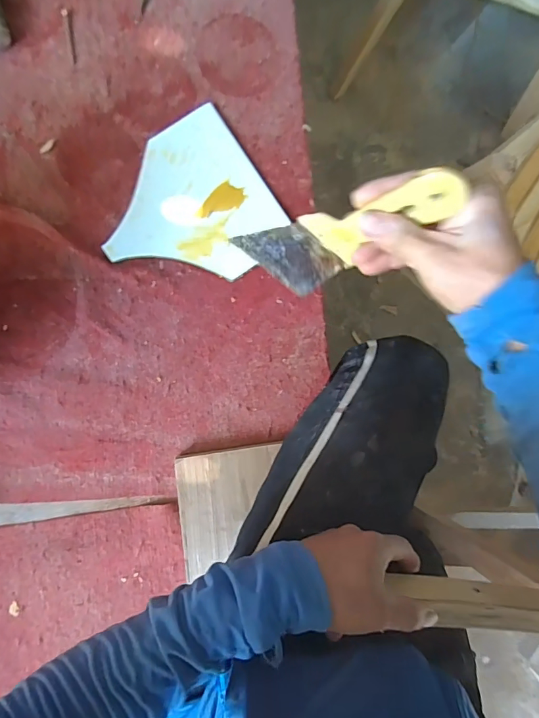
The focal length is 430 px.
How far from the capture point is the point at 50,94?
20.54 inches

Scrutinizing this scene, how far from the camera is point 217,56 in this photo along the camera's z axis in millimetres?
547

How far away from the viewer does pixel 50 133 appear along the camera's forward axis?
0.52 m

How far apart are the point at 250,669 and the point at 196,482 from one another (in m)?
0.20

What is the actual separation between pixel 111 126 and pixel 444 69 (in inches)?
46.28

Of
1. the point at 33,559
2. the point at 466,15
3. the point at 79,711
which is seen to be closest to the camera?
the point at 79,711

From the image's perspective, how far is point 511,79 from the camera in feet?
4.80

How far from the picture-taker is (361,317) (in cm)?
126.8

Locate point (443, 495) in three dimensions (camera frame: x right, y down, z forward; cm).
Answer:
(51.2, 40.4, 123.1)

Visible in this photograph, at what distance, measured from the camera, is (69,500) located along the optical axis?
486mm

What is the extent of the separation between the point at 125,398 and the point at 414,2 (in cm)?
152.2

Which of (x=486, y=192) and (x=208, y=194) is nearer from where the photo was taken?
(x=486, y=192)

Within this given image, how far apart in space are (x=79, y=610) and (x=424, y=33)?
1769 millimetres

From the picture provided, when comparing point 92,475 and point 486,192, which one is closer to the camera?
point 486,192

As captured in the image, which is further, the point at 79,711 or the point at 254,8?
the point at 254,8

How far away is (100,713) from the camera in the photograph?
0.859 ft

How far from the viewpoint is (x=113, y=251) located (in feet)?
1.67

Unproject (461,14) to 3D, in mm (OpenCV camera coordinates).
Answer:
(603, -1071, 1418)

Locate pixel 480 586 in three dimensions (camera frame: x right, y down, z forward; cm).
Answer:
(19.6, 21.2, 38.2)

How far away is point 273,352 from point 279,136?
0.27 m

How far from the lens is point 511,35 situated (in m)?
1.41

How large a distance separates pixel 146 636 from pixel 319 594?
0.12m

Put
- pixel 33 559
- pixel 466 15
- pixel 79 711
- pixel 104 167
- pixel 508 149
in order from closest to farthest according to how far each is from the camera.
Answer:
pixel 79 711
pixel 33 559
pixel 104 167
pixel 508 149
pixel 466 15
